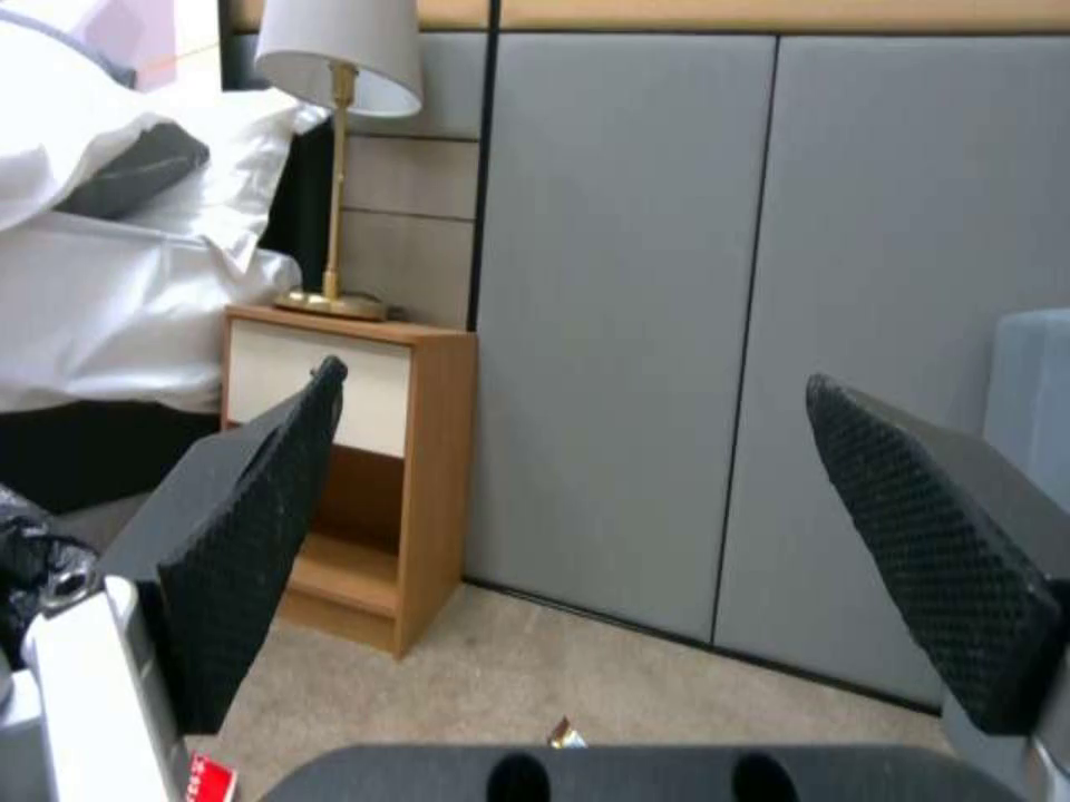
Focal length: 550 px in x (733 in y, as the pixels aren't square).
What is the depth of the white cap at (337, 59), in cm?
92.5
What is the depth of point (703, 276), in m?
1.035
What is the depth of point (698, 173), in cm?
102.3
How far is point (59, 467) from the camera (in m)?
0.756
